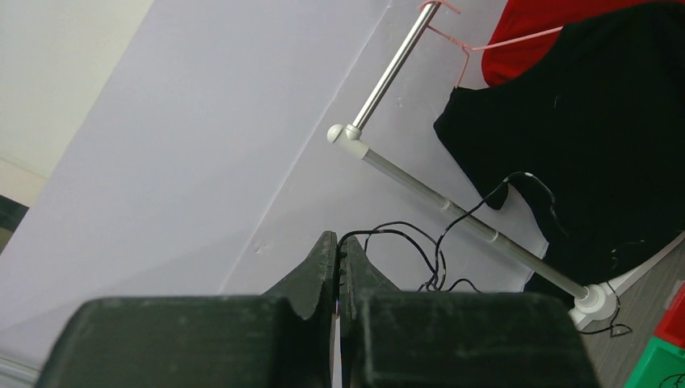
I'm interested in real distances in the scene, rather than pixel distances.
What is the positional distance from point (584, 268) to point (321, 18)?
67.8 cm

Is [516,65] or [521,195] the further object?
[521,195]

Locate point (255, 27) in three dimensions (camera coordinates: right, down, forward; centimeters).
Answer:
(-15.7, -30.5, 63.0)

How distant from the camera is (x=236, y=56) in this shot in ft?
2.063

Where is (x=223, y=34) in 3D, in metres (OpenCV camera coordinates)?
(-0.212, -0.289, 0.620)

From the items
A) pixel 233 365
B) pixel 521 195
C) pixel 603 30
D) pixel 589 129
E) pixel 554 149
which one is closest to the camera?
pixel 233 365

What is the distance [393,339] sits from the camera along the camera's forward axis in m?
0.032

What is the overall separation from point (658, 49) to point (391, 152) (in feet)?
1.374

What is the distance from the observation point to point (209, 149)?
63.7 centimetres

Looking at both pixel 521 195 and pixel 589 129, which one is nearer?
pixel 589 129

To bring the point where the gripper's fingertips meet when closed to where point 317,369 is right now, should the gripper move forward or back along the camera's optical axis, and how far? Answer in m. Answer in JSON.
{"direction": "back", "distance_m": 0.089}

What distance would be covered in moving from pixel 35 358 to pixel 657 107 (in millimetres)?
1021

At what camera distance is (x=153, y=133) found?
61.2 cm

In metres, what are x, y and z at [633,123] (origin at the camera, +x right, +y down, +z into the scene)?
(0.405, -0.101, 0.479)

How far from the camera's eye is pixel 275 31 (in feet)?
2.095

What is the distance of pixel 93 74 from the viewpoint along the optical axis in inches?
26.27

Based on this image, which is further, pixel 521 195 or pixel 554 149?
pixel 521 195

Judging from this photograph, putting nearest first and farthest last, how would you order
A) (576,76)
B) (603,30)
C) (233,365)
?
1. (233,365)
2. (603,30)
3. (576,76)

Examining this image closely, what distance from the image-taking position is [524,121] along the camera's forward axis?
1.864ft

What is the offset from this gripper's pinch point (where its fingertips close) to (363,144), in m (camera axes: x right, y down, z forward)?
(0.033, -0.094, 0.367)

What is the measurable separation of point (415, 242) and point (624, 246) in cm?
36.4

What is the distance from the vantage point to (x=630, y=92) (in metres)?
0.448

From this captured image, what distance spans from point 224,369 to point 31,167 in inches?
33.79

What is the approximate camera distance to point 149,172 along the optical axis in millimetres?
617

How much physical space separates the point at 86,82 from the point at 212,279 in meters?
0.451

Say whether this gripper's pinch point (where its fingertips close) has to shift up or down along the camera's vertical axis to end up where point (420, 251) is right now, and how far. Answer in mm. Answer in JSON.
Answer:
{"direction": "down", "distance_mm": 100}

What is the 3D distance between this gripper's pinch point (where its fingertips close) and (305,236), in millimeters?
548
